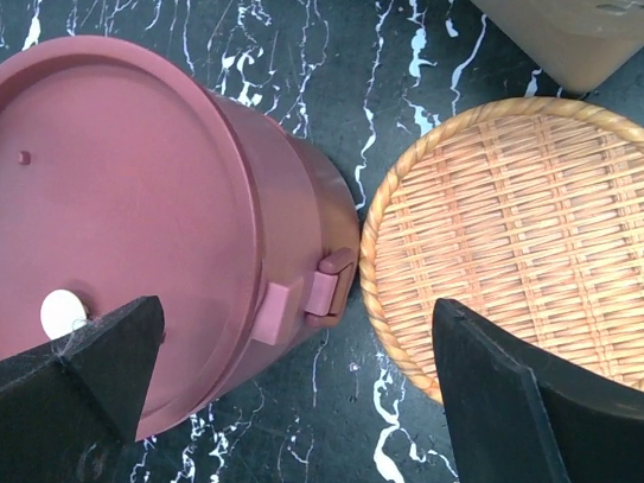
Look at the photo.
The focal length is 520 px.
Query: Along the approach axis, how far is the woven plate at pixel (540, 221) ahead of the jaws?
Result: 10.7 centimetres.
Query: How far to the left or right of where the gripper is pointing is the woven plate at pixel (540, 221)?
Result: 12.9 centimetres to the right.
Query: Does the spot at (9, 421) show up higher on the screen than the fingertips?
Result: No.
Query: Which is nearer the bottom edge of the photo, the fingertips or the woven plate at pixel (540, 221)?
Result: The fingertips.
